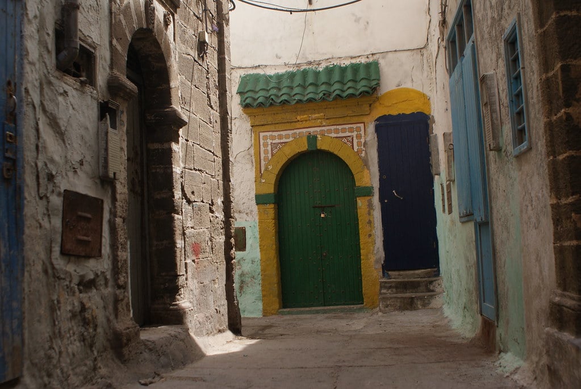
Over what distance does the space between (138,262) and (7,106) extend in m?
2.44

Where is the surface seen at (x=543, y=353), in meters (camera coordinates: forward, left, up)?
(3.36, -1.40, -0.88)

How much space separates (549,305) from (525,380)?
0.64 m

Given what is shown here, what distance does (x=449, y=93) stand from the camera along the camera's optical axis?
6785 millimetres

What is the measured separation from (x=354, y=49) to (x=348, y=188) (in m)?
2.36

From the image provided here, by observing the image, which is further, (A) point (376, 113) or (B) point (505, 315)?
(A) point (376, 113)

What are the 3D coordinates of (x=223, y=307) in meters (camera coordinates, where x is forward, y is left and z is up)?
(6.32, 0.70, -1.18)

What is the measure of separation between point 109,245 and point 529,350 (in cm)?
275

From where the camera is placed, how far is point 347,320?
872 centimetres

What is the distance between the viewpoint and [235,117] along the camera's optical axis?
10.4m

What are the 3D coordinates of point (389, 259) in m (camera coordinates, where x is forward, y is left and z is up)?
(9.72, -1.59, -1.04)

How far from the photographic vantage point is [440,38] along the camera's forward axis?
23.4 feet

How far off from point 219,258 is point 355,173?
412cm

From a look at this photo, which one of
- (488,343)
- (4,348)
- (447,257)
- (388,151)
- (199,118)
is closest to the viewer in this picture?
(4,348)

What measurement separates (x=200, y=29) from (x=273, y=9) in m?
3.73

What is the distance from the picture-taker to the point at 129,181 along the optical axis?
5.05m

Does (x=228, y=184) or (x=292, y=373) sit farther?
(x=228, y=184)

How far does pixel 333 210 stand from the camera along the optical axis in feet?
33.5

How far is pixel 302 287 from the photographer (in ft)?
33.6

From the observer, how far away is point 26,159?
10.3 feet

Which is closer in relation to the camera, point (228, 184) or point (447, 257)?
point (228, 184)

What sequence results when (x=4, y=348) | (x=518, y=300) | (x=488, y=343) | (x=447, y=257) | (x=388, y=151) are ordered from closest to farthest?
(x=4, y=348) → (x=518, y=300) → (x=488, y=343) → (x=447, y=257) → (x=388, y=151)

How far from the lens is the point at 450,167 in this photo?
6.89 metres
